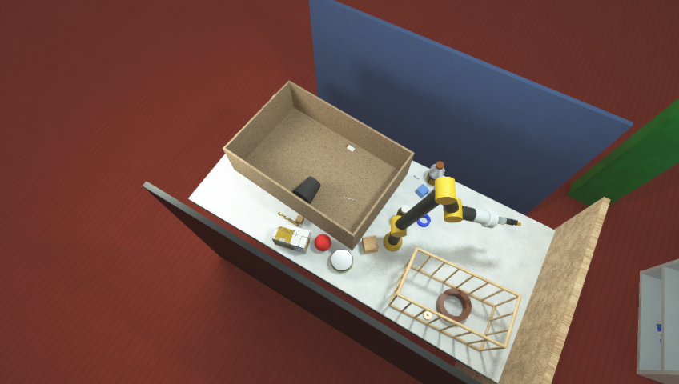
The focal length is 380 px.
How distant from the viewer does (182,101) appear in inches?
99.73

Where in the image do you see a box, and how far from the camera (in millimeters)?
(291, 238), 1389 millimeters

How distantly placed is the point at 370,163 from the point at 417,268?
472 mm

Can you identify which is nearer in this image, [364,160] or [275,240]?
[275,240]

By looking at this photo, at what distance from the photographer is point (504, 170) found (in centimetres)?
189.7

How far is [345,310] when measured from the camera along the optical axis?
1118mm

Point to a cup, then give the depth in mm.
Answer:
(307, 190), 1462 mm

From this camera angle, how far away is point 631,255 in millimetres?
2079

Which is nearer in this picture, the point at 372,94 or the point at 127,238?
the point at 372,94

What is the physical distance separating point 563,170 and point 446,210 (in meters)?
0.921

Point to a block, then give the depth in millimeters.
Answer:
[370,244], 1403 millimeters

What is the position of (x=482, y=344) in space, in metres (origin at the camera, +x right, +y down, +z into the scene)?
(0.484, 0.517, 1.295)

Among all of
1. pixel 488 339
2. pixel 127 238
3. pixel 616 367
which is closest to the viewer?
pixel 488 339

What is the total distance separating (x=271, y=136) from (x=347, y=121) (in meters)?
0.358

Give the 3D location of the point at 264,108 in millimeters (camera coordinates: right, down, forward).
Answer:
(-298, -333, 1521)

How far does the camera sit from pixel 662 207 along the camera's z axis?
219.5 centimetres

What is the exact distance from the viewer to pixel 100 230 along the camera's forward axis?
215.9 centimetres

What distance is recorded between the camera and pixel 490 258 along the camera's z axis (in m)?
1.431

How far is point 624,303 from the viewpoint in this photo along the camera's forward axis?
1973 millimetres

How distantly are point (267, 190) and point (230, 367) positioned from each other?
96.1cm
